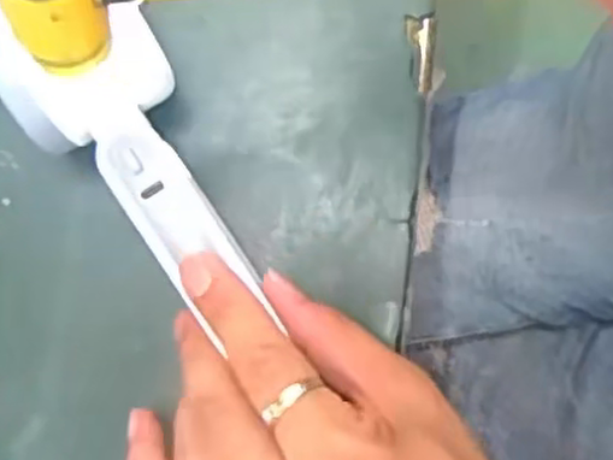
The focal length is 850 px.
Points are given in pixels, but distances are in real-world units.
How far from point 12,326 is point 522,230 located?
0.804ft

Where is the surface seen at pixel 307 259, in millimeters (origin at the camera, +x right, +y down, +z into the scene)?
(1, 11, 334)

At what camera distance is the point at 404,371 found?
29.3cm

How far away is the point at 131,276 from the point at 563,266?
8.84 inches

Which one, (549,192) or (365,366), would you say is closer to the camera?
(365,366)

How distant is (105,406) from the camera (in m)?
0.340

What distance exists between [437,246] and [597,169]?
3.64 inches

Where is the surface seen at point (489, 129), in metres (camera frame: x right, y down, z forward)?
(0.100, -0.055, 0.453)

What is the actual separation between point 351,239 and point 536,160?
0.466ft

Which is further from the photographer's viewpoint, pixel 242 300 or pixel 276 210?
pixel 276 210

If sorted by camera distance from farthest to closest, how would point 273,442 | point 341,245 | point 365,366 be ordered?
point 341,245 → point 365,366 → point 273,442

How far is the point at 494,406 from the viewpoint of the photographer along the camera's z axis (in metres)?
0.484

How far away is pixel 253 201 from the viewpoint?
1.118ft

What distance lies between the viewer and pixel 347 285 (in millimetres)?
330

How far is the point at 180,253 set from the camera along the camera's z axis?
29.7cm

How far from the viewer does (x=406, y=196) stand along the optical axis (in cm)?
34.1

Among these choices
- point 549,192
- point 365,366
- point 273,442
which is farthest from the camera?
point 549,192

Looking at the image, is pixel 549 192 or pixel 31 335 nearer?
pixel 31 335

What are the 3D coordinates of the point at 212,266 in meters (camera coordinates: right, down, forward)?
(-0.031, 0.012, 0.291)

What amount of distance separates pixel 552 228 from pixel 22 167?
10.08 inches

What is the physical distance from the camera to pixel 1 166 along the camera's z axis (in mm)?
353

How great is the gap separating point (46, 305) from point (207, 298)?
0.095 meters

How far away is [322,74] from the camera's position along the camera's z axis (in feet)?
1.148
